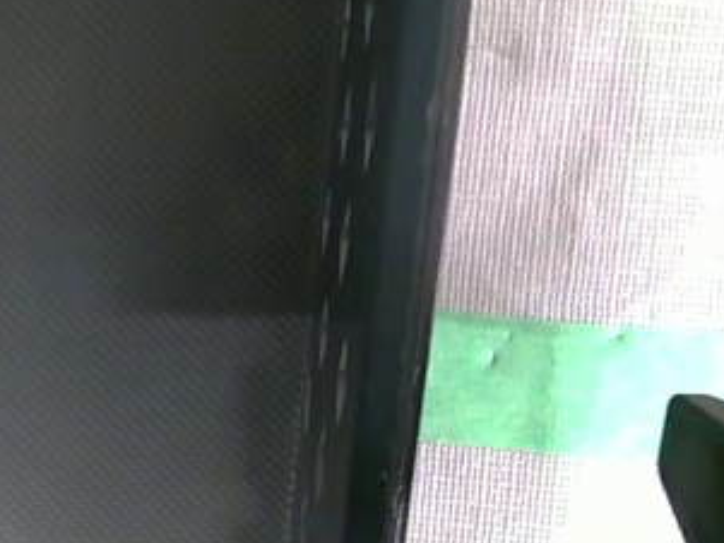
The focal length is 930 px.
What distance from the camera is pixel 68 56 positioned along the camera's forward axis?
12.2cm

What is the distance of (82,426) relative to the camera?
0.427 ft

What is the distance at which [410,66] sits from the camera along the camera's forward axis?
2.87 inches

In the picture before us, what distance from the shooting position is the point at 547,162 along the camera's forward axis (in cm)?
13.0

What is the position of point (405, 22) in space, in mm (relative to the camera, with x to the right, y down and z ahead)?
(3, -20, 74)

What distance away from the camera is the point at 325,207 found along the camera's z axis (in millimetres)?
127

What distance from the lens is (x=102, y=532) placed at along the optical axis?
13.3 centimetres

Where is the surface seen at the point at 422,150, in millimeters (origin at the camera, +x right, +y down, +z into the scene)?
(4, -9, 72)

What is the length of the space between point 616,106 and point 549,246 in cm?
2.1

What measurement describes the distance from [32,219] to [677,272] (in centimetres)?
8.9

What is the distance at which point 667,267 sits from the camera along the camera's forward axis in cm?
13.3

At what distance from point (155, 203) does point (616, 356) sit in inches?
2.66

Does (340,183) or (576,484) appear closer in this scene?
(340,183)

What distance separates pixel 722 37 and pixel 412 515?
3.07 inches

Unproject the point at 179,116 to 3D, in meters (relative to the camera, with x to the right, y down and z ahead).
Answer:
(-0.025, -0.021, 0.125)

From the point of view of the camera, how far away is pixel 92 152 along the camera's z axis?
4.90 inches

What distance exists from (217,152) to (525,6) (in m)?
0.045

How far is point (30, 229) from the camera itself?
0.412ft
